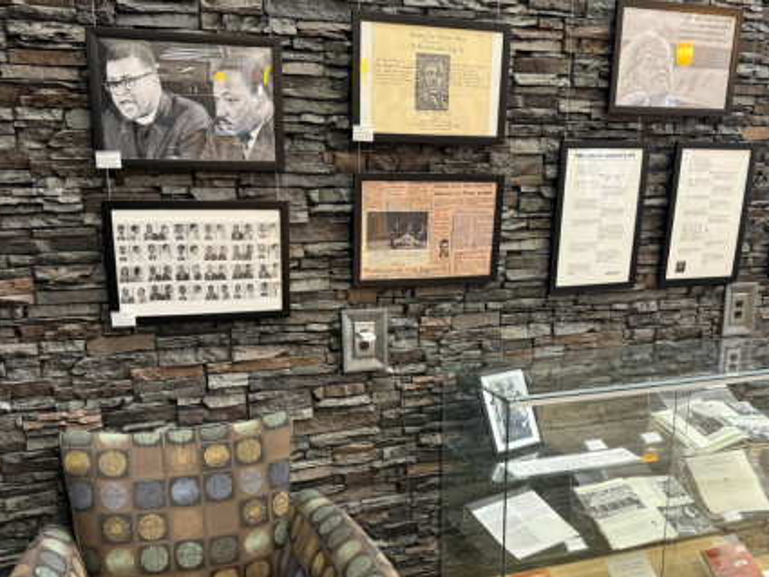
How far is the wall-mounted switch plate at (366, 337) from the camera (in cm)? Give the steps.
Edges: (364, 308), (364, 372)
Real size ≈ 19.5 cm
Size in pixels = 372 - 308 = 64 px
Focal length ≈ 760 px
Distance from the camera = focal length · real size / size in pixels = 760 · 19.5 / 64 = 231.6 cm
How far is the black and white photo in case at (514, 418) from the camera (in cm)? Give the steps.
Edges: (500, 370), (519, 449)
Real size ≈ 22.7 cm
Size in pixels = √((519 - 500)² + (449 - 370)²) = 81 px
Distance from the camera = focal length · real size / size in pixels = 760 · 22.7 / 81 = 213.0 cm
